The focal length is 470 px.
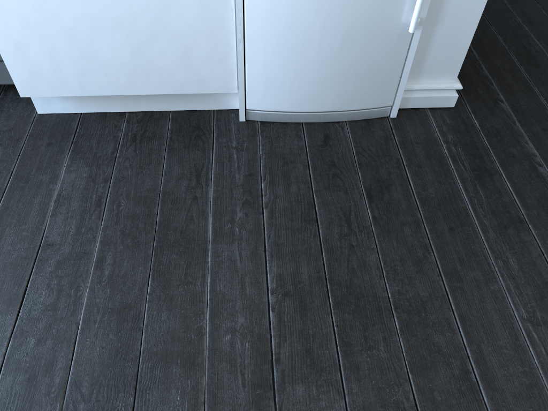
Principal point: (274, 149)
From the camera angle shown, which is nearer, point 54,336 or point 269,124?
point 54,336

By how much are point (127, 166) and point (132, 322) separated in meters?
0.58

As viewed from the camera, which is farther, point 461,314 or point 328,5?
point 328,5

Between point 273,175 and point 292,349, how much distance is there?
1.99ft

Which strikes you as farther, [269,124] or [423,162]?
[269,124]

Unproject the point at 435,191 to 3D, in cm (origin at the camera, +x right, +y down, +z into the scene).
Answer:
(56, 15, 163)

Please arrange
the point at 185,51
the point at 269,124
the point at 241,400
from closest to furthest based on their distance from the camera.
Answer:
the point at 241,400 → the point at 185,51 → the point at 269,124

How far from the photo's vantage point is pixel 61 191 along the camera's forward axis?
159 cm

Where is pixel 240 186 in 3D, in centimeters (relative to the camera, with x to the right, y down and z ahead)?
(-12, 13, 162)

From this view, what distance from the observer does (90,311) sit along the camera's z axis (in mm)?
1305

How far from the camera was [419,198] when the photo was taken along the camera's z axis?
1612 mm

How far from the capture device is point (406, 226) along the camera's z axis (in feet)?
5.03

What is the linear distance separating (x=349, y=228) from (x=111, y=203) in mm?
785

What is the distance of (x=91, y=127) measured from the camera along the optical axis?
5.91 ft

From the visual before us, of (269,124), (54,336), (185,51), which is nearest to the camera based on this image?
(54,336)

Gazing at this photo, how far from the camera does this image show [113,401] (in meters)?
1.15

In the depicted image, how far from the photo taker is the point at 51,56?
1.58 m

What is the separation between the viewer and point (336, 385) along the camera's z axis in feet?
3.92

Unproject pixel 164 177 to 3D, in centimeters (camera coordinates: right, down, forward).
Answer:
(-38, 10, 164)

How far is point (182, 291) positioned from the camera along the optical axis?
1.35m

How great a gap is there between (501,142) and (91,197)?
1514 millimetres

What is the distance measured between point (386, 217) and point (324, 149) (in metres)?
0.35

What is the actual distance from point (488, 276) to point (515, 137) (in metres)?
0.67
